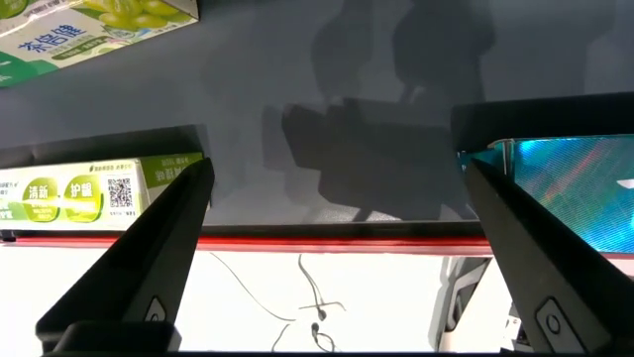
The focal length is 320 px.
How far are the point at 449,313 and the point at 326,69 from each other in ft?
2.88

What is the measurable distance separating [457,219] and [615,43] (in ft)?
0.31

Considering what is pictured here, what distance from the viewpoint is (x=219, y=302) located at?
4.280ft

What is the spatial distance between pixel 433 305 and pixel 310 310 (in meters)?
0.43

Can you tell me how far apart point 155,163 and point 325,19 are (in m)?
0.11

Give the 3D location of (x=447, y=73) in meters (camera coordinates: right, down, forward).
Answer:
(0.061, -0.053, 0.148)

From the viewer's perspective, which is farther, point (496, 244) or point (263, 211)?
point (263, 211)

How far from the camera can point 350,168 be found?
0.17 m

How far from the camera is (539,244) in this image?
8.4cm

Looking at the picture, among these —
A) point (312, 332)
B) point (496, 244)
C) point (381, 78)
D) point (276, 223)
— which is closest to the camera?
point (496, 244)

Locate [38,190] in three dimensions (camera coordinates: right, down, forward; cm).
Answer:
(-15.0, 0.2, 17.2)

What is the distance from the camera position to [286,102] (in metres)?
0.17

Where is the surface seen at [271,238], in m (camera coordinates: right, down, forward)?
(-0.026, 0.031, 0.193)

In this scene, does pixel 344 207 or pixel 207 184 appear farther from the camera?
pixel 344 207

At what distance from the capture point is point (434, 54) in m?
0.15

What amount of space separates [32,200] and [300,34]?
17.1 cm

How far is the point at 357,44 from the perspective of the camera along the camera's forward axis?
0.522ft

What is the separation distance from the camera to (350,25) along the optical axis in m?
0.16

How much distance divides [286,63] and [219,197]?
0.09 meters

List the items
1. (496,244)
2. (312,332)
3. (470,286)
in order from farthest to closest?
1. (312,332)
2. (470,286)
3. (496,244)

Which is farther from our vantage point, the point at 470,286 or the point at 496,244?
the point at 470,286

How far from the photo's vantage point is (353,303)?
3.675 feet

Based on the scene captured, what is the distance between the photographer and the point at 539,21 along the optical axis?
0.13m
